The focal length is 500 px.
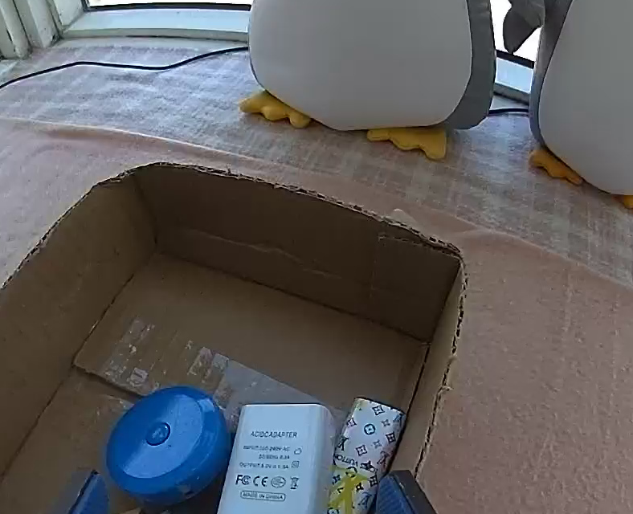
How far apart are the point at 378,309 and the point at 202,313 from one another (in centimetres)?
8.4

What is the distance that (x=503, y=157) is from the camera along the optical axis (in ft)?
1.112

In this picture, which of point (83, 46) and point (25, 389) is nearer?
point (25, 389)

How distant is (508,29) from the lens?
0.299m

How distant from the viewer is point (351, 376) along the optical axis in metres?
0.213

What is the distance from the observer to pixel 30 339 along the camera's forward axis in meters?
0.190

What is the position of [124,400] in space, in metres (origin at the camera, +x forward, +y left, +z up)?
(0.204, 0.086, -0.064)

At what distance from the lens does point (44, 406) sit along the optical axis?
20.0cm

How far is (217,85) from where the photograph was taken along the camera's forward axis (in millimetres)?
401

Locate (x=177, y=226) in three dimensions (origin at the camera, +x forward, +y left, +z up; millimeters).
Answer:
(248, 71, 17)

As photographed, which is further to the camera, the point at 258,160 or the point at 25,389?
the point at 258,160

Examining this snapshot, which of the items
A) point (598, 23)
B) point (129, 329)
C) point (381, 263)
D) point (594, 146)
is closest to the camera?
point (381, 263)

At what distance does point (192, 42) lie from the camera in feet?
1.517

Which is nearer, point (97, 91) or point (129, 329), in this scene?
point (129, 329)

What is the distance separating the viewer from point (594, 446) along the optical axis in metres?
0.197

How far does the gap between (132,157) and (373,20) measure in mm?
189

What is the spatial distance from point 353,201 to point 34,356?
19.6cm

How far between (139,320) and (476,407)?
0.167 meters

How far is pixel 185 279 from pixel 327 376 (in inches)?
3.57

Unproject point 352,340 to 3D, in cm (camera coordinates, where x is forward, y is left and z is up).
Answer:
(22.6, -1.7, -3.8)

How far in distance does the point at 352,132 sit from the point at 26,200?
236 mm

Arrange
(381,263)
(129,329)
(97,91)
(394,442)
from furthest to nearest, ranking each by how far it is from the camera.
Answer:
(97,91) → (129,329) → (381,263) → (394,442)

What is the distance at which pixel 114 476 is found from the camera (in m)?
0.160
